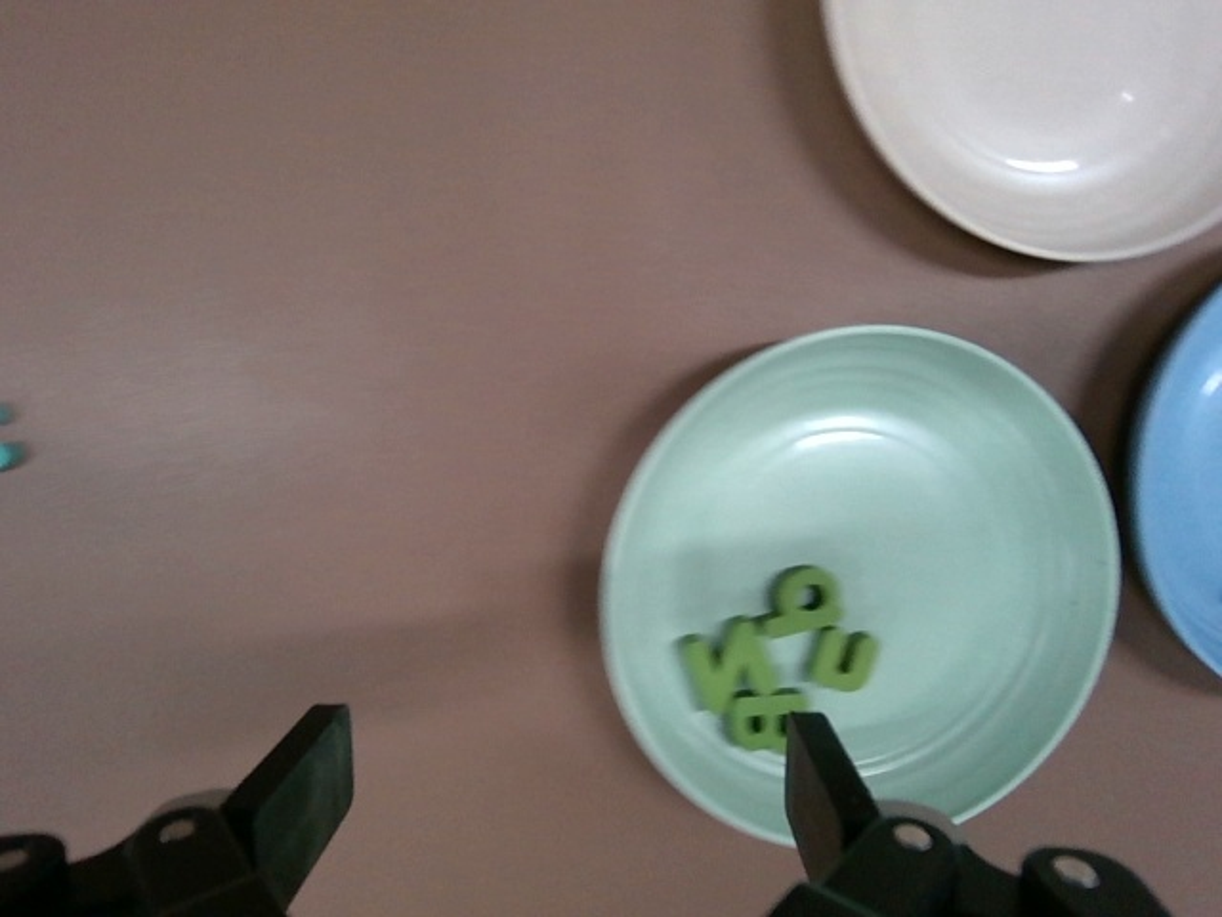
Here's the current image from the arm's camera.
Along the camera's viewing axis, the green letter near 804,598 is 29.0 cm out.
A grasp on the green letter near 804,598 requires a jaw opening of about 2.6 cm.
